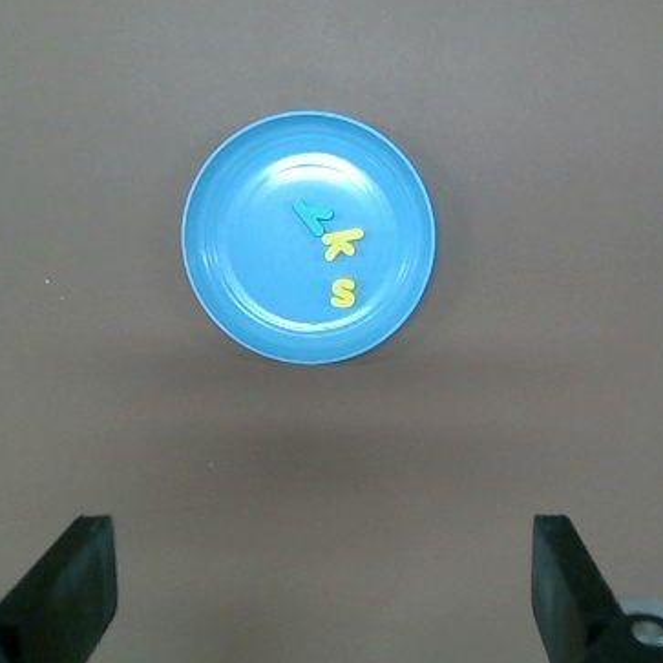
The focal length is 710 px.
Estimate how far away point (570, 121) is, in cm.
57.3
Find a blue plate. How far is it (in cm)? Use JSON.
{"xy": [305, 218], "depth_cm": 56.5}
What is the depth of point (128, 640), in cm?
60.6
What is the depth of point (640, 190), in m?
0.581
